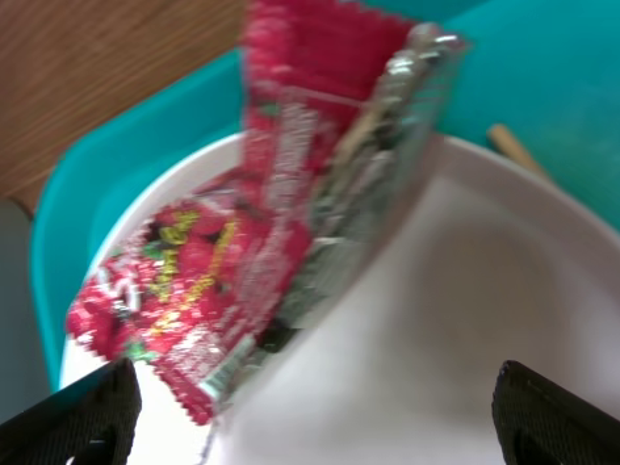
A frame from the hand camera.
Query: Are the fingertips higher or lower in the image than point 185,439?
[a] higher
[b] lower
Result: [a] higher
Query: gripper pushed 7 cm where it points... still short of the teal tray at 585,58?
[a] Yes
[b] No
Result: [b] No
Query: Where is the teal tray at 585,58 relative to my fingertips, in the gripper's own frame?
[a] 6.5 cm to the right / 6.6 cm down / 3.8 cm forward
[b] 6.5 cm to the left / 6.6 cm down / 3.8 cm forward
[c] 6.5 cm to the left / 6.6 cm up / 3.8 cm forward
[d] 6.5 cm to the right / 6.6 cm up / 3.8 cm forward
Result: [d] 6.5 cm to the right / 6.6 cm up / 3.8 cm forward
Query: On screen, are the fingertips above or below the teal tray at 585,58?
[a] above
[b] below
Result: [b] below
